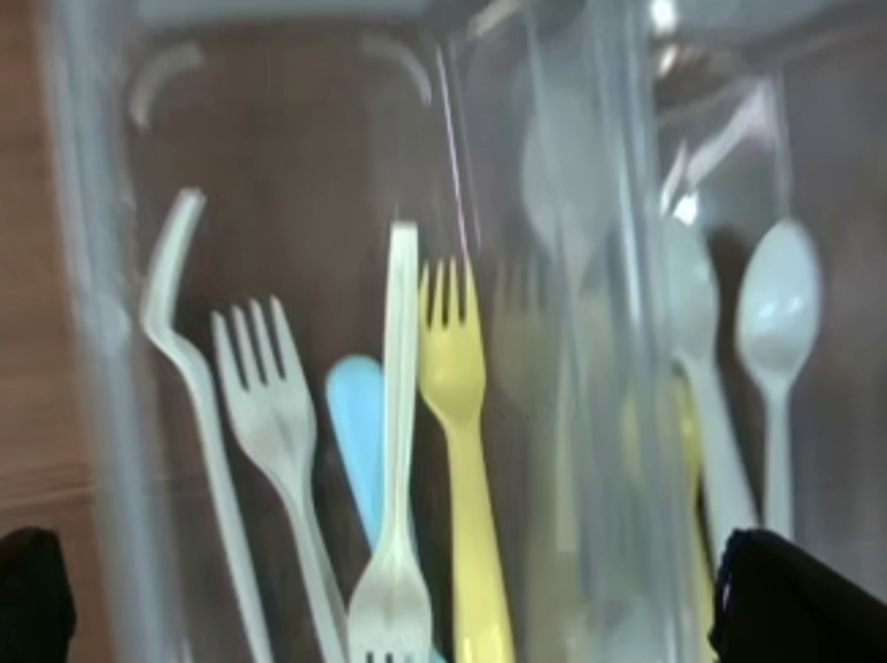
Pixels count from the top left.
(1) Please say distance from gripper finger tip until the white spoon near 779,285.
1. 28.4 cm 2. 47.6 cm
Solution: 1
